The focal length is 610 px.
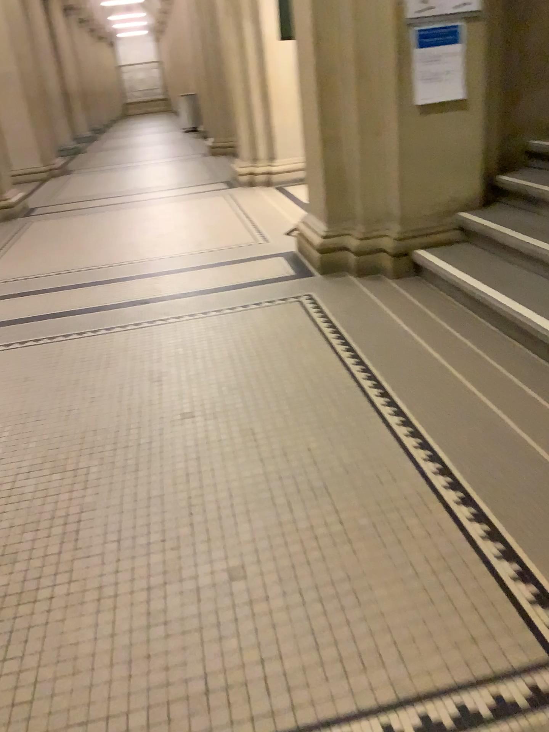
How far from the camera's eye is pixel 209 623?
1.50m

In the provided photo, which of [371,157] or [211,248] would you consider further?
[211,248]

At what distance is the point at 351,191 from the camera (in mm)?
3842

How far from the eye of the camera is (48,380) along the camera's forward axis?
116 inches

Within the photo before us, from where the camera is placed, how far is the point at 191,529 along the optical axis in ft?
6.01

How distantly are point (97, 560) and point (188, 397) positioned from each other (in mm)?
990

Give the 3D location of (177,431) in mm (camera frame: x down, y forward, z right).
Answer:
(290, 2379, -377)

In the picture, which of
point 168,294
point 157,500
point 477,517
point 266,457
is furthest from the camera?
point 168,294

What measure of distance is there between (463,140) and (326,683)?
122 inches

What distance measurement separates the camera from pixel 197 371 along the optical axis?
2.87 meters

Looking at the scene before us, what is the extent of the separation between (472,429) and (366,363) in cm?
69

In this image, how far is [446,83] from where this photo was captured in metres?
3.35

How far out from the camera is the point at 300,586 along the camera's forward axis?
158 cm

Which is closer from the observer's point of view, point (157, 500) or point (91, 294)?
point (157, 500)

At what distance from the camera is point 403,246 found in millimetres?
3779

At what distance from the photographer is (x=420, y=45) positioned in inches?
129

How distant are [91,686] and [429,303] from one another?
2.58 metres

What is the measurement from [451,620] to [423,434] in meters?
0.81

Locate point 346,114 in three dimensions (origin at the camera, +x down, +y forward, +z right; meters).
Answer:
(-1.48, 3.68, 0.44)

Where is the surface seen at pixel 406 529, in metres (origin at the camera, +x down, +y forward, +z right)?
(0.49, 1.74, 0.38)

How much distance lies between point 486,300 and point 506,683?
201 cm

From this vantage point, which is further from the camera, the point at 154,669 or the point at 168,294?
the point at 168,294

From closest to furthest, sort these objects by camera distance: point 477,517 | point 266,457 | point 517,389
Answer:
point 477,517
point 266,457
point 517,389
